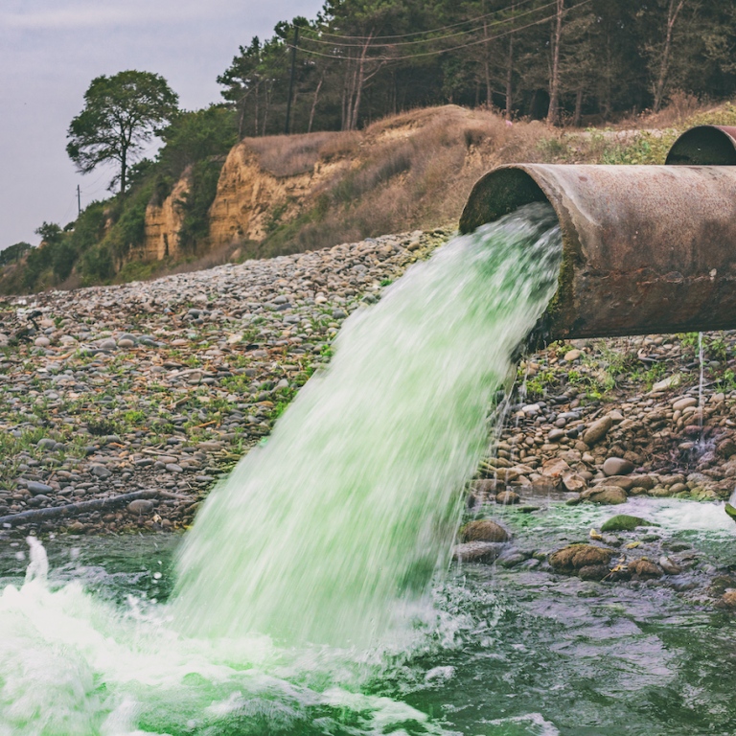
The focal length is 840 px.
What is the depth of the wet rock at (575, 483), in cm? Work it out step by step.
Endpoints: (562, 482), (586, 482)
Real size ≈ 20.3 cm
Size in the image = 586 - 562 = 24 px
Distance from the camera = focal length * real size / size in the image = 840 * 20.3 / 24 = 710.5 cm
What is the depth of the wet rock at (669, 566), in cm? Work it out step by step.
Endpoints: (659, 557), (679, 573)
Real size ≈ 14.8 cm
Size in the image = sqrt((679 - 659)^2 + (573 - 557)^2) = 26 px
Distance from the camera = focal length * real size / size in the image = 840 * 14.8 / 26 = 478.2 cm
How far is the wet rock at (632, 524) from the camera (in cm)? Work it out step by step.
Endpoints: (600, 527), (657, 524)
Real size ≈ 38.9 cm
Size in the image = sqrt((657 - 600)^2 + (527 - 524)^2) = 57 px
Distance from the camera = focal length * real size / size in the image = 840 * 38.9 / 57 = 573.3 cm
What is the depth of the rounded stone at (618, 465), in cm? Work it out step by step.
Endpoints: (602, 467), (634, 465)
Real size ≈ 27.5 cm
Size in the image = sqrt((634 - 602)^2 + (467 - 465)^2) = 32 px
Distance from the camera = focal length * real size / size in the image = 840 * 27.5 / 32 = 721.9 cm
